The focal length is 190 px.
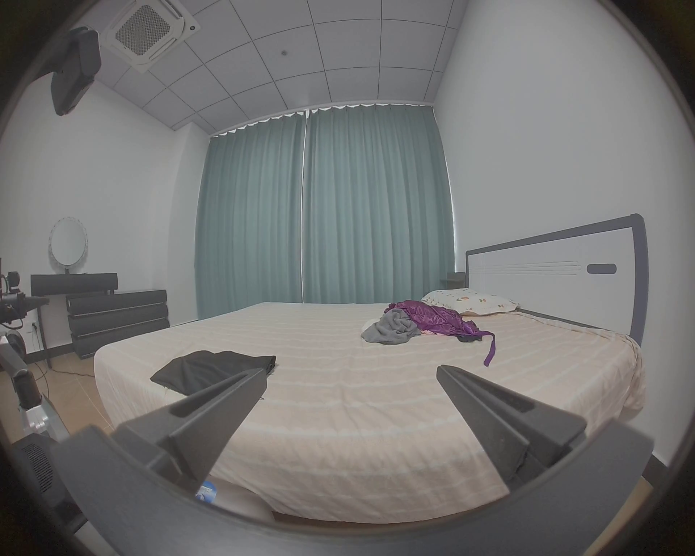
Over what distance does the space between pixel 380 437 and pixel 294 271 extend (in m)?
1.937

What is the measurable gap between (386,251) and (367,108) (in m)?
1.939

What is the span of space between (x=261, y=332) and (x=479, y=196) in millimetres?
1886

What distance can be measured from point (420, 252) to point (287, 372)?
1.818 metres

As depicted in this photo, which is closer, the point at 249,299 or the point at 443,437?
the point at 443,437

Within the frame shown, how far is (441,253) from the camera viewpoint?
1.907 metres

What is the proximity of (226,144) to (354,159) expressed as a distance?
6.495 ft

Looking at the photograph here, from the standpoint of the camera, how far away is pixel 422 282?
1936mm

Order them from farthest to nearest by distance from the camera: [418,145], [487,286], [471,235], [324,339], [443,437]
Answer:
1. [418,145]
2. [471,235]
3. [487,286]
4. [324,339]
5. [443,437]

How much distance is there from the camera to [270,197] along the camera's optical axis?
2059 mm

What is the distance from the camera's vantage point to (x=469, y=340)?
0.614m

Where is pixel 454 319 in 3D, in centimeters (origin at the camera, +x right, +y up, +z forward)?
(45.8, -17.5, 72.5)

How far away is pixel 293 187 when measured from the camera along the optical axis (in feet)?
6.644

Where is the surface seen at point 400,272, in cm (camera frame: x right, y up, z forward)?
(57.1, 6.8, 194.5)

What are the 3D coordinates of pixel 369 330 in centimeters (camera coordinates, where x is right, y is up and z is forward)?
(8.9, -21.1, 74.2)

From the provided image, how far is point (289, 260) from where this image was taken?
2.052 metres

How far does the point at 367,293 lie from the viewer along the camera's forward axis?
1.973m

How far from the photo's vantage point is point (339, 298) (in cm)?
200.2

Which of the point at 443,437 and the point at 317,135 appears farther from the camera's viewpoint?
the point at 317,135

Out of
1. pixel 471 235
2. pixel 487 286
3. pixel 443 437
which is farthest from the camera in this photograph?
pixel 471 235

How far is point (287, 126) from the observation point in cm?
202.2

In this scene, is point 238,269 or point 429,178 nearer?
point 429,178

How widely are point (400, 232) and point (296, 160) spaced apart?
1513mm
